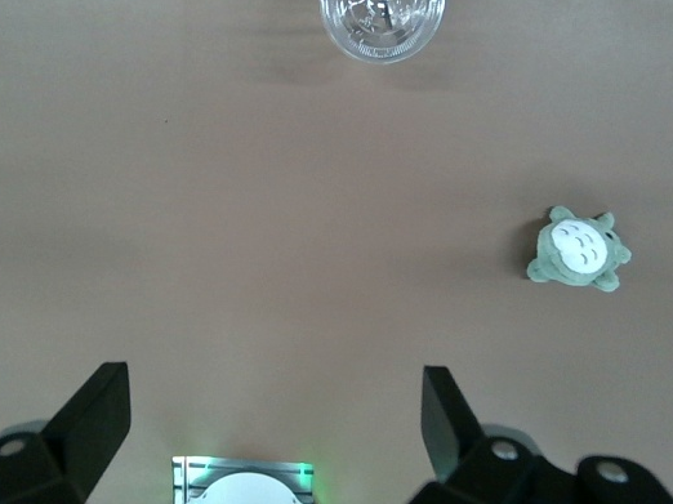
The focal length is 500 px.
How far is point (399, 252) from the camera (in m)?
0.603
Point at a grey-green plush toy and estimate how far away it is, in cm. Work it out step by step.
Position in the image: (582, 253)
Edge pixels: (576, 285), (585, 218)
Size in the image = √((585 - 576)² + (285 - 218)²) = 68 px
True size ≈ 7.6 cm
Depth = focal length × true size / size in the image = 500 × 7.6 / 68 = 55.9 cm
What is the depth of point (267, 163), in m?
0.575
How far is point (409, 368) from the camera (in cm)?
64.6
